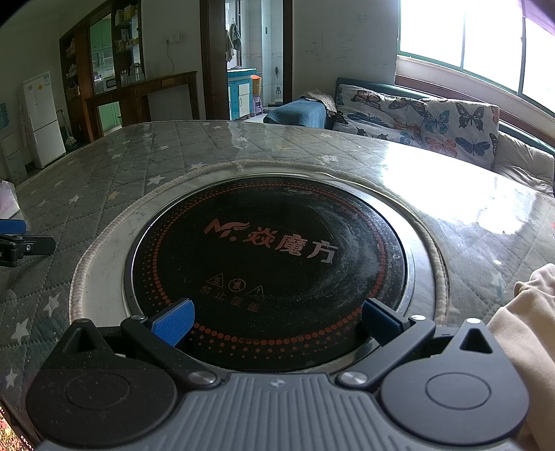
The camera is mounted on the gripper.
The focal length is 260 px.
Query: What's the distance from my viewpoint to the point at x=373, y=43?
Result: 1336 mm
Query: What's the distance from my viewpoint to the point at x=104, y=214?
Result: 242 mm
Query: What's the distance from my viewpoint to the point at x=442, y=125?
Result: 1253 mm
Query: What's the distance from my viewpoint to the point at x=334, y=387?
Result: 55 mm
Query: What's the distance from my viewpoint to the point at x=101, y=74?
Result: 3022 mm
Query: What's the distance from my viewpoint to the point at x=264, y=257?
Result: 196 mm
